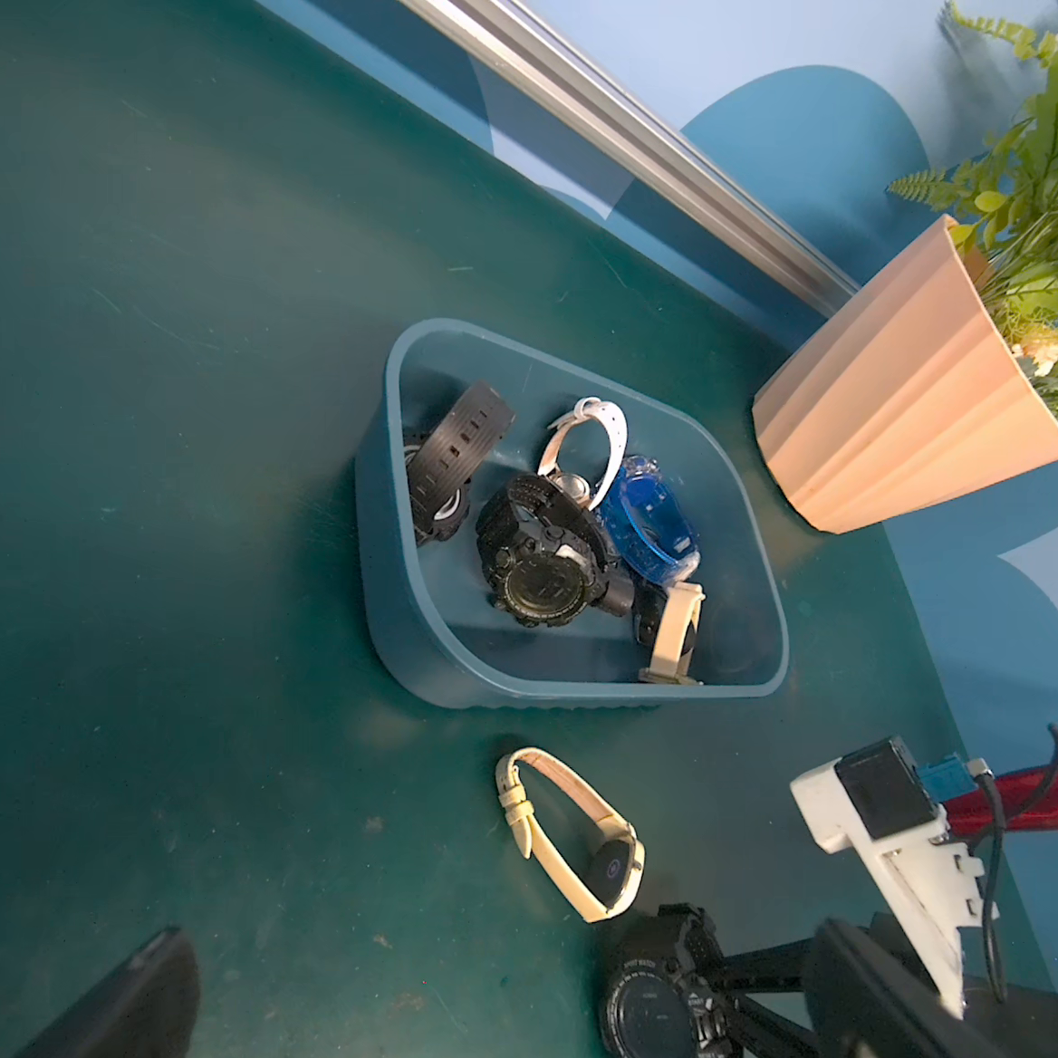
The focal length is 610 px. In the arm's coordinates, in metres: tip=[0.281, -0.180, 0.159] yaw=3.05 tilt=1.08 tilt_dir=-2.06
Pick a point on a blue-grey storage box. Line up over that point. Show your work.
Blue-grey storage box: at (456, 647)
Spot straight below the gripper: (247, 912)
Offset right in the picture ~ 0.038 m
Offset up in the picture ~ 0.075 m
Picture right, in the arm's axes = (cos(yaw), sin(yaw)) = (cos(3.05), sin(3.05)) = (-0.996, 0.091)
Picture up, in the arm's axes = (-sin(yaw), cos(yaw)) = (-0.091, -0.996)
Move = offset right * picture right + offset up * picture up = 0.038 * (-0.996, 0.091) + 0.075 * (-0.091, -0.996) = (-0.045, -0.071) m
New position = tip + move = (0.281, -0.180) + (-0.045, -0.071) = (0.236, -0.251) m
Length of the move = sqrt((-0.045)**2 + (-0.071)**2) = 0.084 m
Lined up to begin with (within 0.02 m)? 0.084 >= 0.02, so no
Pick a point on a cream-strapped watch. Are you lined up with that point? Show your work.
Cream-strapped watch: at (601, 896)
Spot straight below the gripper: (247, 912)
Offset right in the picture ~ 0.143 m
Offset up in the picture ~ 0.004 m
Picture right, in the arm's axes = (cos(yaw), sin(yaw)) = (cos(3.05), sin(3.05)) = (-0.996, 0.091)
Picture up, in the arm's axes = (-sin(yaw), cos(yaw)) = (-0.091, -0.996)
Move = offset right * picture right + offset up * picture up = 0.143 * (-0.996, 0.091) + 0.004 * (-0.091, -0.996) = (-0.143, 0.009) m
New position = tip + move = (0.281, -0.180) + (-0.143, 0.009) = (0.138, -0.171) m
Length of the move = sqrt((-0.143)**2 + 0.009**2) = 0.143 m
Lined up (within 0.02 m)? 0.143 >= 0.02, so no
